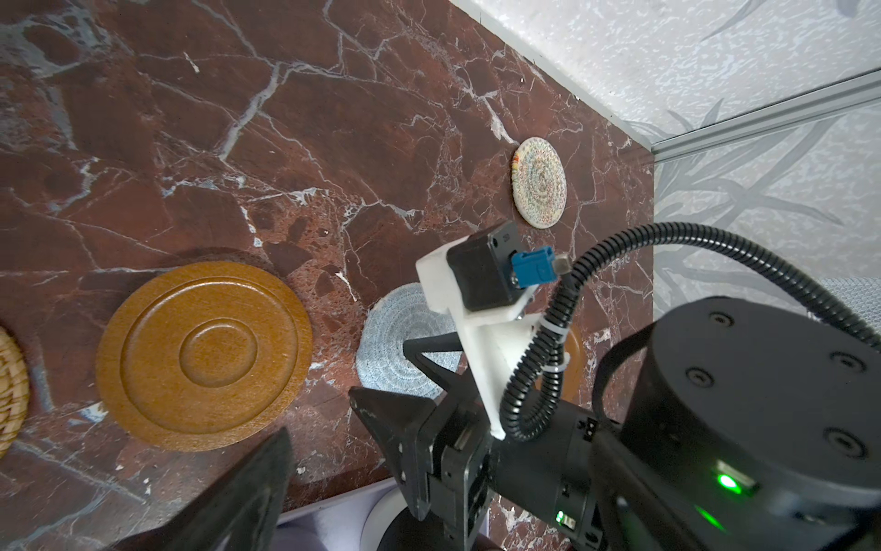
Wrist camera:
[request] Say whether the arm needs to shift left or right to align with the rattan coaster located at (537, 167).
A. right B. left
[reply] A
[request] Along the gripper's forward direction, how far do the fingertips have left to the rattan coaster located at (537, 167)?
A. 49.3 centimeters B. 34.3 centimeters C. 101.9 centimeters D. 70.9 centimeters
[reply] B
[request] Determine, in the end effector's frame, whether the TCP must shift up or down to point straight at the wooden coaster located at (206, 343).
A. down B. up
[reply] A
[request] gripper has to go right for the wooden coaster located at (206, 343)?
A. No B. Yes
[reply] A
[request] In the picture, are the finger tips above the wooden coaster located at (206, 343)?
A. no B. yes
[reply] A
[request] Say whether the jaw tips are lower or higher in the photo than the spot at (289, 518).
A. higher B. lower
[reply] A
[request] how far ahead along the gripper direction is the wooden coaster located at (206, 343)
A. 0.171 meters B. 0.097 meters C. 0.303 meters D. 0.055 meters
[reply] B
